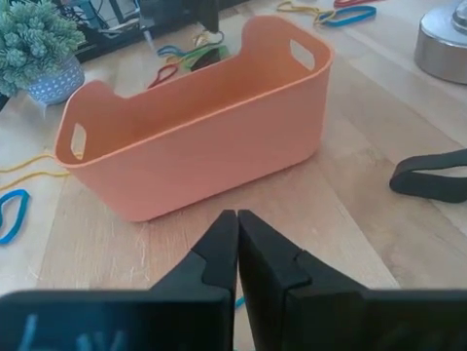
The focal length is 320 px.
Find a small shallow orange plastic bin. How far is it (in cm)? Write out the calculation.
Pixel: (183, 140)
Edges: (70, 171), (329, 69)
Size in the image = √((329 − 70)² + (171 − 69)²) = 278 px
Real size ≈ 18.1 cm
Distance from the camera = focal length × real size ÷ size in the image = 320 × 18.1 ÷ 278 = 20.8 cm
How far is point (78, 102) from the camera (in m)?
0.29
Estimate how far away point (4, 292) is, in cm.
24.8
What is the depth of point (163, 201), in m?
0.25
